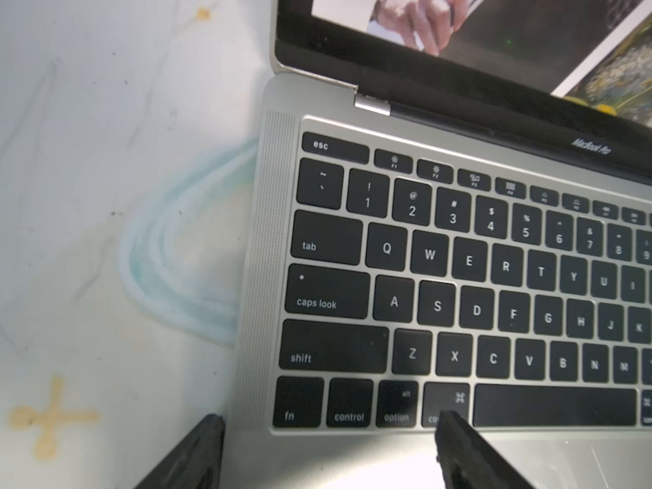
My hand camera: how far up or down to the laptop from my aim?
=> Up 3.2 cm
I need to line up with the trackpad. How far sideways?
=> Right 11.6 cm
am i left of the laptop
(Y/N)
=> Y
